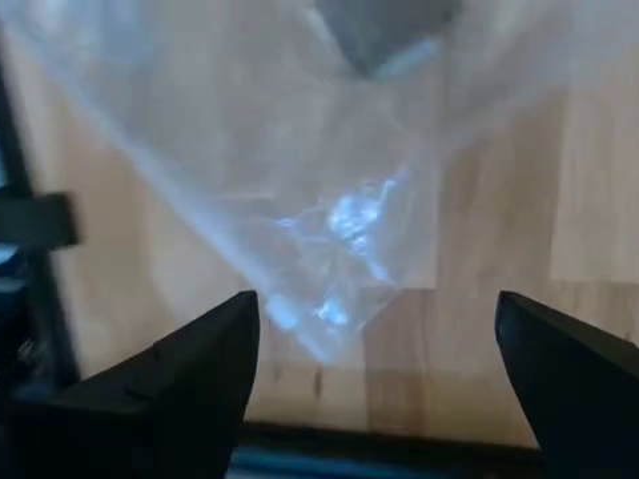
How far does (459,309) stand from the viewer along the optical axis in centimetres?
17.8

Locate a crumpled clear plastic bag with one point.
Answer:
(320, 200)

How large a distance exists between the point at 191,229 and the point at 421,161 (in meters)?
0.10

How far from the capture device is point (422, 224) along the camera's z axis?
0.17 m

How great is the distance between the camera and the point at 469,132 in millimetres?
157

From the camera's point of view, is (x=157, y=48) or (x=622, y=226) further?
(x=157, y=48)

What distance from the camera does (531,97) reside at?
0.15m

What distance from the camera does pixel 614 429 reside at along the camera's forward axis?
6.6 cm

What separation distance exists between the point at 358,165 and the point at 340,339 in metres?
0.08

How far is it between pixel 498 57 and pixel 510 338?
0.330 ft

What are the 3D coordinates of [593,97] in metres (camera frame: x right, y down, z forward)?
(0.095, -0.049, 0.144)

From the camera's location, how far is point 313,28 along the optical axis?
0.520 ft

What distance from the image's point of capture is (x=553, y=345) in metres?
0.08

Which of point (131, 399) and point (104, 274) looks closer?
point (131, 399)

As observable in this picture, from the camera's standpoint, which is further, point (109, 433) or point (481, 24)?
point (481, 24)

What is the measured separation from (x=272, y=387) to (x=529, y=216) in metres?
0.14

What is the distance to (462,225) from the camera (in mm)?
168

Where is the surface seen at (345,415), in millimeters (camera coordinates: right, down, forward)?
(13, 85, 208)
